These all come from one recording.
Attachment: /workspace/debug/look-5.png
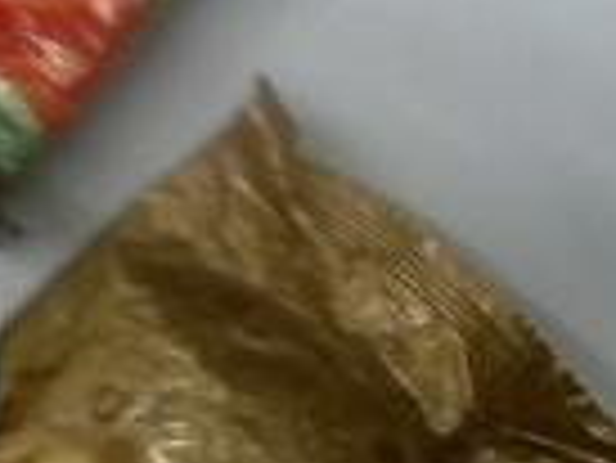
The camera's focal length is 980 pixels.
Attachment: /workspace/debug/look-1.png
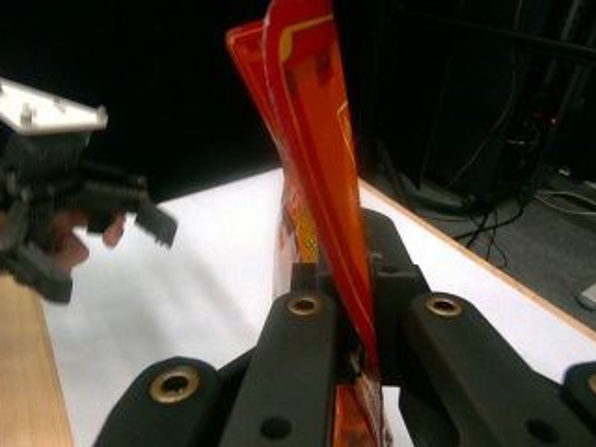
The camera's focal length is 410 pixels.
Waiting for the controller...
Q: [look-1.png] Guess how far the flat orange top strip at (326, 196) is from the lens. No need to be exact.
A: About 66 millimeters
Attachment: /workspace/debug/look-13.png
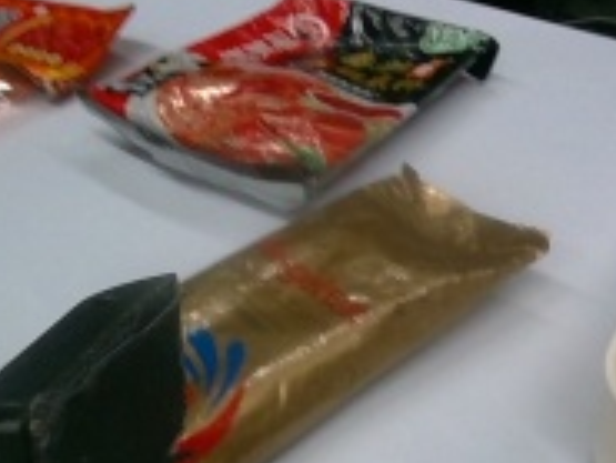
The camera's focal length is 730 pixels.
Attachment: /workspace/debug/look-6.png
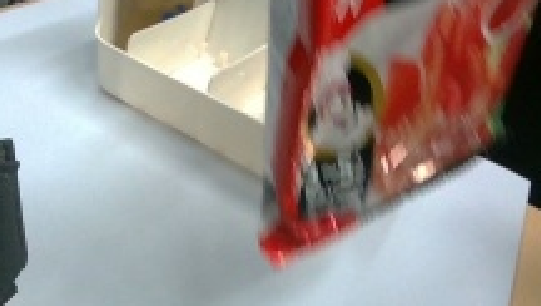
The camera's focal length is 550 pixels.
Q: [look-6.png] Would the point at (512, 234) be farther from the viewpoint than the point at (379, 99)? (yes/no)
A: Yes
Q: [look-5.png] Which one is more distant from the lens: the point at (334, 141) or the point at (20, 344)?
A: The point at (334, 141)
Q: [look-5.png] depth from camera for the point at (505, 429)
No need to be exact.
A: About 140 millimeters
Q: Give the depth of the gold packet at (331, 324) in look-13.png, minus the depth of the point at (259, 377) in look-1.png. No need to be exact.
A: 196 millimeters
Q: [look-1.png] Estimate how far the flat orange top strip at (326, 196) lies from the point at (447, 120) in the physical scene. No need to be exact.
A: About 1585 millimeters
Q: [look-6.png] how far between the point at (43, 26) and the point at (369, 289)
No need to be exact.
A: About 379 millimeters
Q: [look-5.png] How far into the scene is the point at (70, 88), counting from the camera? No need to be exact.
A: About 160 millimeters
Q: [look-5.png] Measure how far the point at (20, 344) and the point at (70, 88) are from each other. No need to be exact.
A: About 43 millimeters
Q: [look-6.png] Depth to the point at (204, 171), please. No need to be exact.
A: About 403 millimeters
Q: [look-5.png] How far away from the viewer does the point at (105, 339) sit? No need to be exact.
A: About 148 millimeters
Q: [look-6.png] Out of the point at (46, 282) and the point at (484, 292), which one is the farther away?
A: The point at (484, 292)
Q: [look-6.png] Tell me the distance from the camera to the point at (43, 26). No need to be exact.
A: About 504 millimeters
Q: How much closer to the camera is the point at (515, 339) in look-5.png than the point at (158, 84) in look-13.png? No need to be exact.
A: 235 millimeters
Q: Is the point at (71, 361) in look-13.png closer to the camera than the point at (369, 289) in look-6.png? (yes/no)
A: Yes
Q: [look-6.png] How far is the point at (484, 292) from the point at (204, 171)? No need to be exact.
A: About 215 millimeters
